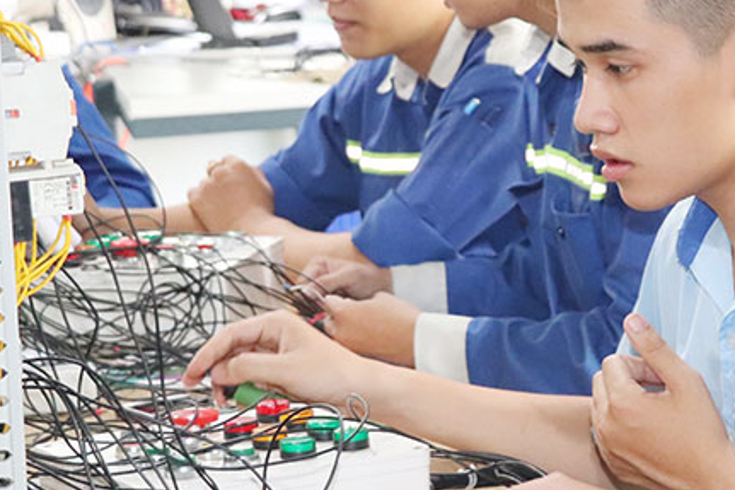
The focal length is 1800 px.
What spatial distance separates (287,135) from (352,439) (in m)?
3.51

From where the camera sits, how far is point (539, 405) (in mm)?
1820

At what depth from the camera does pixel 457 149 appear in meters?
2.59

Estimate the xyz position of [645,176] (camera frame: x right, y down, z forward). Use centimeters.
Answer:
(25, -6, 162)

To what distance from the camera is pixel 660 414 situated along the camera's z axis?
1.51m

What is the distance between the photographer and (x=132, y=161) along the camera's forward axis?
3003 mm

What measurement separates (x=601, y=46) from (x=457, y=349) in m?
0.63

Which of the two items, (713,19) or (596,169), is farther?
(596,169)

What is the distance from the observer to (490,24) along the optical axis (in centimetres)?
249

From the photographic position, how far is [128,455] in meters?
1.50

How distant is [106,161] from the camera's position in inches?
114

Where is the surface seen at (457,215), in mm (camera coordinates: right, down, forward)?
(129, -41, 2570)

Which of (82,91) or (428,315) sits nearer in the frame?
(428,315)

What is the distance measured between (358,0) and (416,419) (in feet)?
3.92

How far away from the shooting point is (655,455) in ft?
4.99

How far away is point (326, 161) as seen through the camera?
3127 mm

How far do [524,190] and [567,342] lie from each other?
0.48 meters

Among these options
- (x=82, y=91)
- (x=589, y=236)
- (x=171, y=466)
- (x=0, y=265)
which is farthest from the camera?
(x=82, y=91)

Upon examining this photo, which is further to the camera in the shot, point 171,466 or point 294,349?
point 294,349

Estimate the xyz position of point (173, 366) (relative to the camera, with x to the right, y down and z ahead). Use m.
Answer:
(-0.21, 0.13, 1.99)

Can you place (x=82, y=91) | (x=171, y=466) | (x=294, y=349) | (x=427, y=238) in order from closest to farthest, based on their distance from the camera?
1. (x=171, y=466)
2. (x=294, y=349)
3. (x=427, y=238)
4. (x=82, y=91)

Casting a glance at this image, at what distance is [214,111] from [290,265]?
4.40 ft

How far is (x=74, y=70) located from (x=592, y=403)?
242cm
